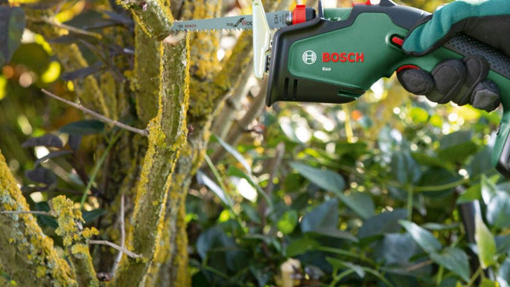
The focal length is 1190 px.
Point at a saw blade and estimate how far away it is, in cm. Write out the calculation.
Location: (233, 23)
Edges: (170, 28), (291, 18)
Size in pixels = √((291 − 170)² + (28 − 18)²) = 121 px
Actual size ≈ 13.7 cm
Distance = focal length × actual size / size in pixels = 1190 × 13.7 / 121 = 134.7 cm
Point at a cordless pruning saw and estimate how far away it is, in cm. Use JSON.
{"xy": [378, 53], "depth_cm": 138.3}
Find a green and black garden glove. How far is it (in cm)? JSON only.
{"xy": [488, 28], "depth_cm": 141.0}
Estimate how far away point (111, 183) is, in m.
1.573
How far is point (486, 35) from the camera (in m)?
1.414
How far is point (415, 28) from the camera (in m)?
1.380
